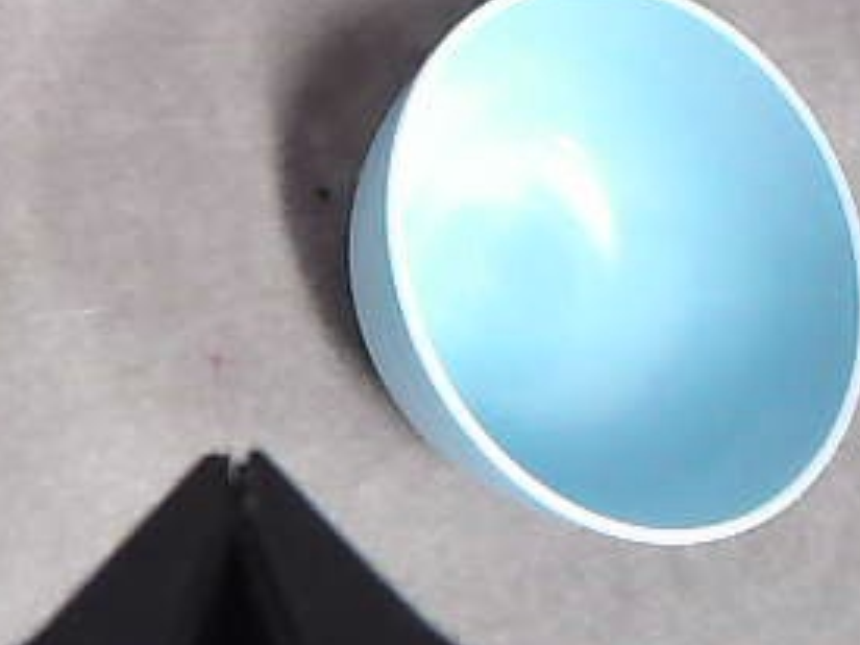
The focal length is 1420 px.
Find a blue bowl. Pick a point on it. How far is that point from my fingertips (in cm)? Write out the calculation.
Where the fingertips would meet: at (244, 553), depth ≈ 12.3 cm
Blue bowl: at (608, 270), depth ≈ 34.6 cm
Ahead = object depth − fingertip depth = 34.6 − 12.3 = 22.3 cm
Right of the fingertips ≈ 9.0 cm
Down from the fingertips ≈ -1.5 cm
Distance = √(ahead² + right² + down²) = √(22.3² + 9.0² + (-1.5)²) = 24.1 cm
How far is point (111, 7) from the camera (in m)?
0.320
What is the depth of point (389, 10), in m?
0.349
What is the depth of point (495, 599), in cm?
32.1
